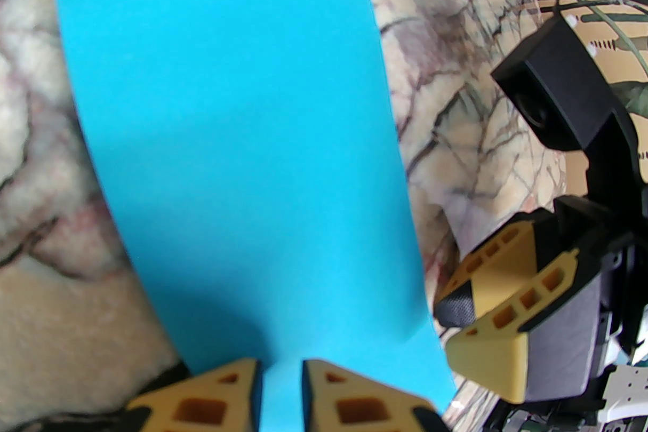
Question: How far sideways must you move the gripper to be aligned with the blue paper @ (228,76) in millimeters?
Answer: left: 7 mm

Question: wrist view, fingers at the blue paper, up or down?
Answer: up

Question: tcp to the blue paper along the approach axis, how far
Measure in millimeters.
Answer: 27 mm

